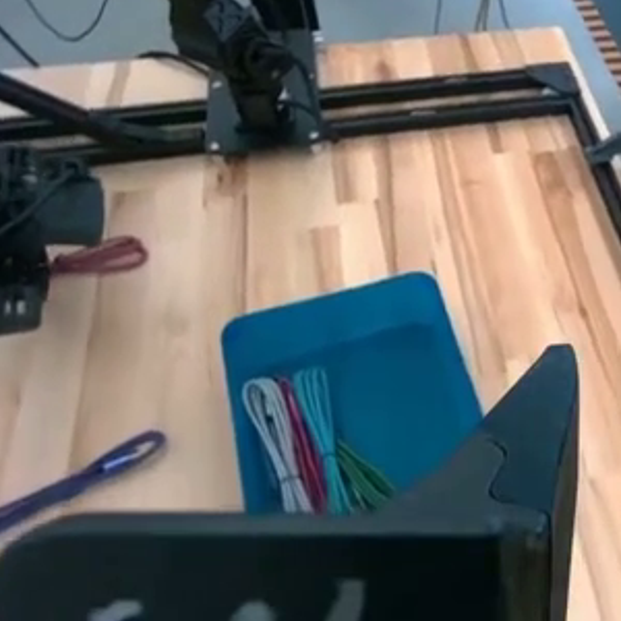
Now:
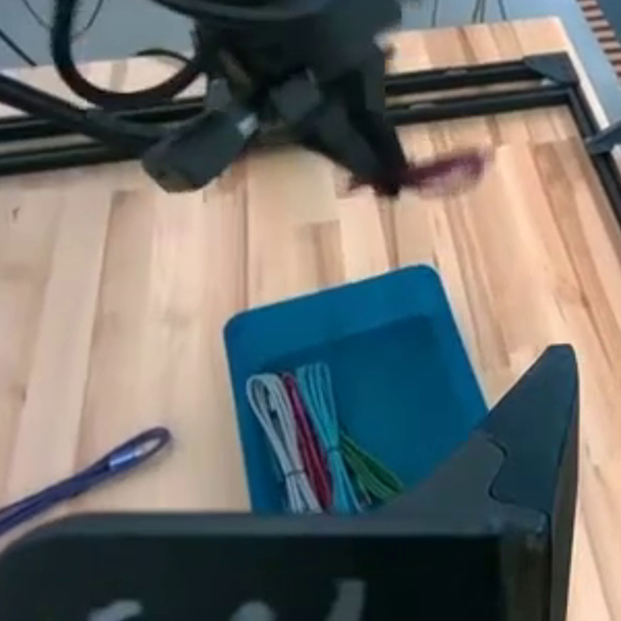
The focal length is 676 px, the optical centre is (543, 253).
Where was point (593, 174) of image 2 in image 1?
[592, 184]
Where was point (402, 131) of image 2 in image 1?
[403, 137]
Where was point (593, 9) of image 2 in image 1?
[594, 19]
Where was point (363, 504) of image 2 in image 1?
[357, 509]
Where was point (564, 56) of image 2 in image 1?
[565, 66]
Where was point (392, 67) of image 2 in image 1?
[394, 74]
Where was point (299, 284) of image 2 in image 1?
[297, 289]
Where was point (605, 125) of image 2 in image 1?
[605, 135]
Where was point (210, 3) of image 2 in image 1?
moved
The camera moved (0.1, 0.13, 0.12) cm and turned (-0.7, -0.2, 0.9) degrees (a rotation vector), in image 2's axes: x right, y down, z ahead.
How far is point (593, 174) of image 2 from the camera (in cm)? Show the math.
In image 1: (592, 184)
Lens distortion: small
Without the rotation = (592, 184) rotated by (0.7, 0.2, -0.9) degrees = (593, 175)
Disparity in y = 175 − 174 = 1 px, too small to triangulate
Depth by eye ≈ 79.4 cm
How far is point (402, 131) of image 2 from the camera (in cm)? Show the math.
In image 1: (403, 137)
Lens distortion: small
Without the rotation = (403, 137) rotated by (0.7, 0.2, -0.9) degrees = (403, 131)
Disparity in x = 403 − 402 = 1 px, too small to triangulate
Depth by eye ≈ 81.1 cm
